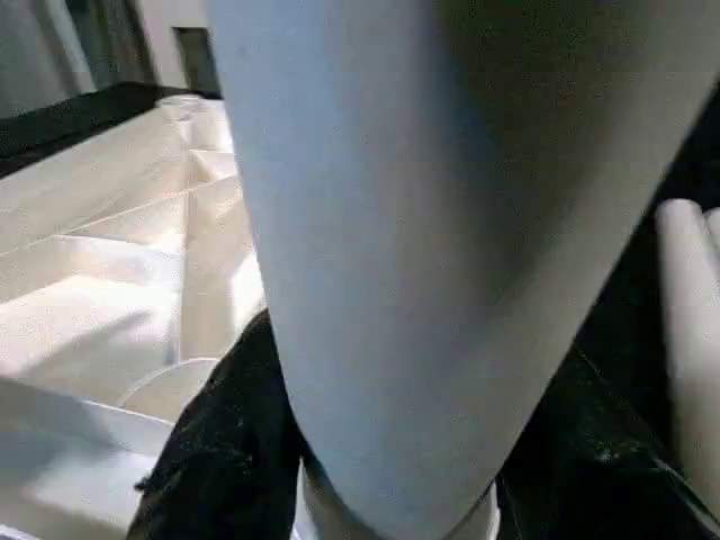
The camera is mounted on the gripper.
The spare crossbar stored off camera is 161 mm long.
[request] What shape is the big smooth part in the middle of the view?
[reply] It's a rounded tube that looks narrower toward the bottom of the view.
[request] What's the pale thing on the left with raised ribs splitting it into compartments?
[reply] A ribbed, plastic-looking panel
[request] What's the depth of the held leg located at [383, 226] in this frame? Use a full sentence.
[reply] Looking through the camera, the held leg located at [383, 226] is about 45mm away.
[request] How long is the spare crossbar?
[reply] The spare crossbar is 161 mm long.
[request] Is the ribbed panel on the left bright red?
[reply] No, the ribbed panel on the left is white.
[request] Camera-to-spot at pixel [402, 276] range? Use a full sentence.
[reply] In this image, the depth of the spot at pixel [402, 276] is roughly 48mm.
